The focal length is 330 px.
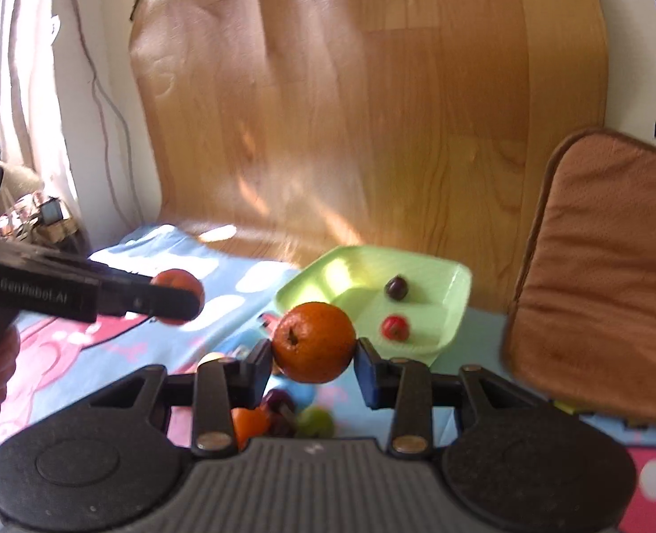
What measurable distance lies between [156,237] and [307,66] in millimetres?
426

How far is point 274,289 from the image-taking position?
428 mm

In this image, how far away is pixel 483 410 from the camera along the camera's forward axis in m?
0.06

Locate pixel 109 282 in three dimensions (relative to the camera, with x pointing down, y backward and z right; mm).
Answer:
(7, -129, -100)

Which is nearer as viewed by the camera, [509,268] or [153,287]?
[153,287]

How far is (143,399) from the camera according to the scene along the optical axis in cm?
6.7

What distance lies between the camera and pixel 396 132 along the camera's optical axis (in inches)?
13.97

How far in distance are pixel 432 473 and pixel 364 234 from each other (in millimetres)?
426

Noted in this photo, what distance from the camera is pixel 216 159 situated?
0.54 meters

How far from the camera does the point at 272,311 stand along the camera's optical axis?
0.38 m

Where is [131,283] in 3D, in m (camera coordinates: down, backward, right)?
(0.008, -0.145, -0.097)

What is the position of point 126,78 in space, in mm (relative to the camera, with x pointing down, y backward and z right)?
(-417, -547, -438)

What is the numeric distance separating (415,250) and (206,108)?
0.41 metres

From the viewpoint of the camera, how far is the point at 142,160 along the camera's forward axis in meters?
0.65

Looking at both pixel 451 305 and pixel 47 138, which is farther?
pixel 47 138

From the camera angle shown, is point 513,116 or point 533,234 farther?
point 533,234

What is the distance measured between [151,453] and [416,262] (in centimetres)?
37.2

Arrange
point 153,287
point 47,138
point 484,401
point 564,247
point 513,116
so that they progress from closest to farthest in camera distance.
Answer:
point 484,401, point 153,287, point 513,116, point 564,247, point 47,138

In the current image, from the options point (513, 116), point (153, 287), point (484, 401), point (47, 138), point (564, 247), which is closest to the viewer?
point (484, 401)

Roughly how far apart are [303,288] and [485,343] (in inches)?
8.18

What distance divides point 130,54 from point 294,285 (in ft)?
1.98

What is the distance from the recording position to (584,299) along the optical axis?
1.017 ft

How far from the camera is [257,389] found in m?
0.10
